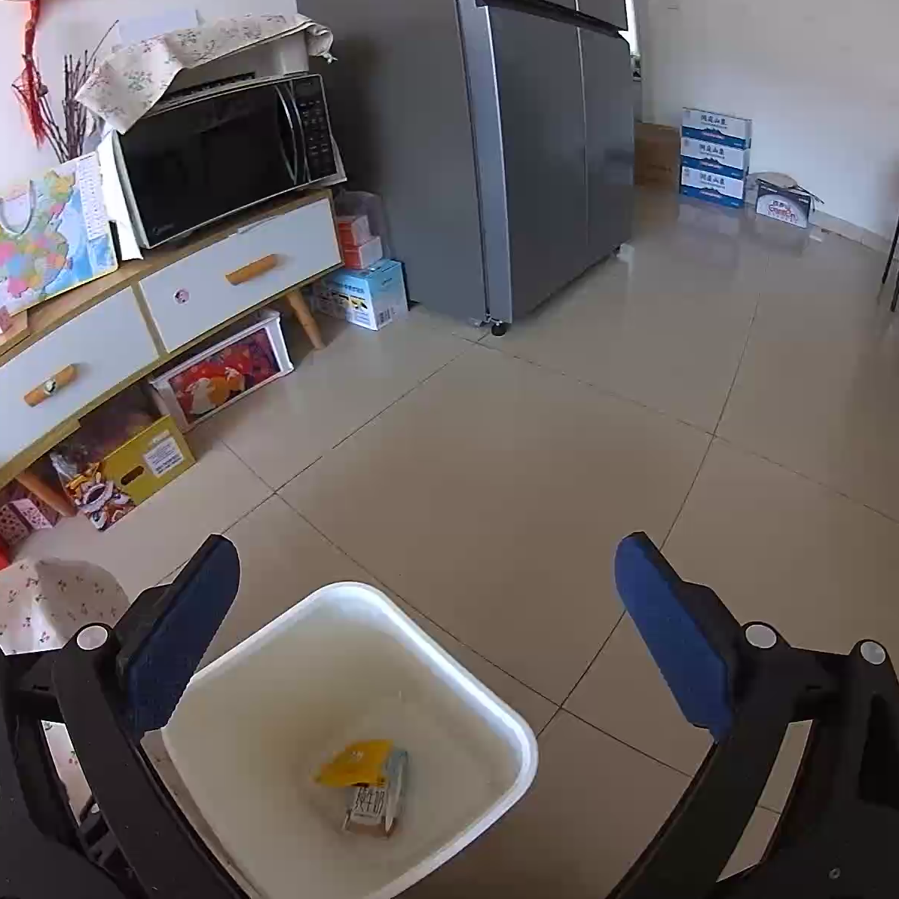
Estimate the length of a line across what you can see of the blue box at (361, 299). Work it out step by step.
Actual size ≈ 16.0 cm
Endpoints: (355, 270), (367, 328)
Size in pixels = √((367 - 355)² + (328 - 270)²) = 59 px
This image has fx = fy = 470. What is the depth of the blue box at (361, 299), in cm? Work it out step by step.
Distance = focal length · actual size / size in pixels = 470 · 16.0 / 59 = 127.5 cm
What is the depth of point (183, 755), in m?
0.24
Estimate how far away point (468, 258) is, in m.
1.05
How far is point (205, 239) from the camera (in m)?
0.81
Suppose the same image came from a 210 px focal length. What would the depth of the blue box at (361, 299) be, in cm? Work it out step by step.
Distance = focal length · actual size / size in pixels = 210 · 16.0 / 59 = 56.9 cm
